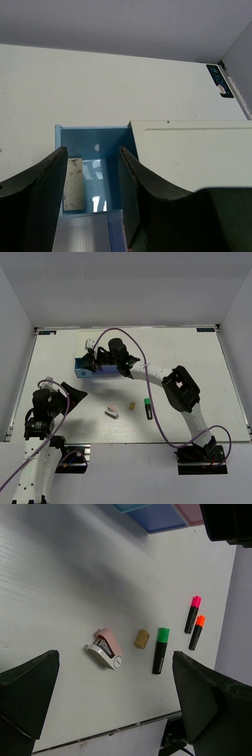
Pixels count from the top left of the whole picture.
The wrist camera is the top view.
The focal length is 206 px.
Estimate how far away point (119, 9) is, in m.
0.445
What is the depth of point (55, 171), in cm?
11.1
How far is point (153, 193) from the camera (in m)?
0.068
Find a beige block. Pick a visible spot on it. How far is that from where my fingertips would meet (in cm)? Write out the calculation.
Where the fingertips would meet: at (92, 152), depth ≈ 14.9 cm
Beige block: at (73, 183), depth ≈ 21.0 cm
Ahead = object depth - fingertip depth = 21.0 - 14.9 = 6.1 cm
Right of the fingertips ≈ -2.2 cm
Down from the fingertips ≈ 3.9 cm
Distance = √(ahead² + right² + down²) = √(6.1² + (-2.2)² + 3.9²) = 7.6 cm
